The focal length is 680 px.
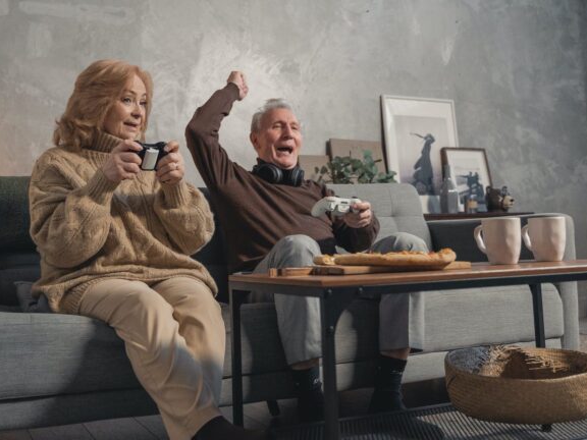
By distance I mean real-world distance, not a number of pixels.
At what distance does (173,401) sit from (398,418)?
53 cm

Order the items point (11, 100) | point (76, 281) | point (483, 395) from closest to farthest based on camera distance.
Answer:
point (483, 395) < point (76, 281) < point (11, 100)

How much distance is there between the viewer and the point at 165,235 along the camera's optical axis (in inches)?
73.6

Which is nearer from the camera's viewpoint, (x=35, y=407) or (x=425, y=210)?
(x=35, y=407)

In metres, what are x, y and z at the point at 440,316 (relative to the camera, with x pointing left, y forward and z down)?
(-0.42, 1.92, 0.27)

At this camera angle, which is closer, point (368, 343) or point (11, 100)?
point (368, 343)

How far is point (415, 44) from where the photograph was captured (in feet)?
12.8

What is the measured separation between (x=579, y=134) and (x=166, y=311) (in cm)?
367

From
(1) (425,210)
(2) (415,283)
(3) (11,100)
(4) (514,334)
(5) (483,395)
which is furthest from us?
(1) (425,210)

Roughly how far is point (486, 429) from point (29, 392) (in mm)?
1059

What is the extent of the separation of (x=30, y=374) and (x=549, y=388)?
3.61ft

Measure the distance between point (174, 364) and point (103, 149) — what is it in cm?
77

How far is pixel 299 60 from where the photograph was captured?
11.7 ft

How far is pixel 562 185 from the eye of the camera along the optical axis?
14.0ft

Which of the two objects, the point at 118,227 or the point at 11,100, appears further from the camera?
the point at 11,100

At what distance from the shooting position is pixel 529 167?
418 cm

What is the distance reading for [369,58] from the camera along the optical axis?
12.4ft

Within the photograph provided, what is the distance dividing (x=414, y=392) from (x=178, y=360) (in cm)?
114

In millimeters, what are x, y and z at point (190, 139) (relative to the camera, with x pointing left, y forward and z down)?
(316, 2094, -248)

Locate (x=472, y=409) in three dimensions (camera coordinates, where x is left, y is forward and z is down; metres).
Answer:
(-0.38, 1.43, 0.40)

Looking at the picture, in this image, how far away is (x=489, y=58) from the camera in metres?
4.14

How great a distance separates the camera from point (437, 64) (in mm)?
3976

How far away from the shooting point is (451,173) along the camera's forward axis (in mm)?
3797
